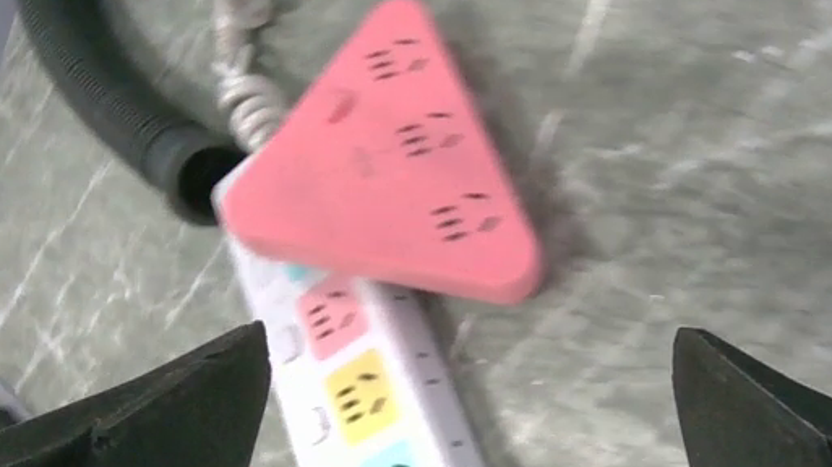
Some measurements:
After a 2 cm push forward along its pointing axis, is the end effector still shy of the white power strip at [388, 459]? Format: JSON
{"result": true}

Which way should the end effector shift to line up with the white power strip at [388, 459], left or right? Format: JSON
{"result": "left"}

